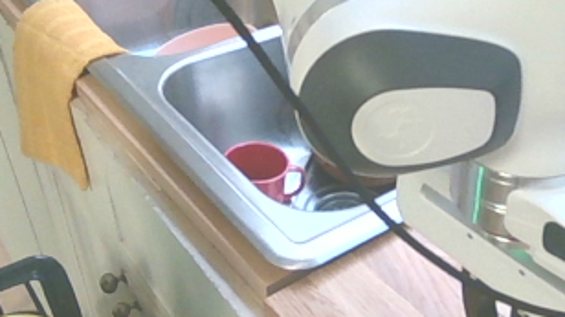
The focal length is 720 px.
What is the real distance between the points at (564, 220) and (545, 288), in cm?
7.1
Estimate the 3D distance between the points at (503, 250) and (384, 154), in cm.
15.0
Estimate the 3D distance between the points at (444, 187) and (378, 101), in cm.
16.8
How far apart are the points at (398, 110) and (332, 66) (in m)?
0.037
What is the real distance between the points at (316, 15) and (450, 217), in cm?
19.4
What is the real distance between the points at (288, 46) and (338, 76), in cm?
7.2
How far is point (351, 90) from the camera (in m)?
0.336
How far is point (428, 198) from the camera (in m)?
0.511
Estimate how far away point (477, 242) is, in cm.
48.4
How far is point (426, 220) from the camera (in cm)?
52.4
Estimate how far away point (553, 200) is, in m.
0.397
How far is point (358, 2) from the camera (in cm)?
35.3
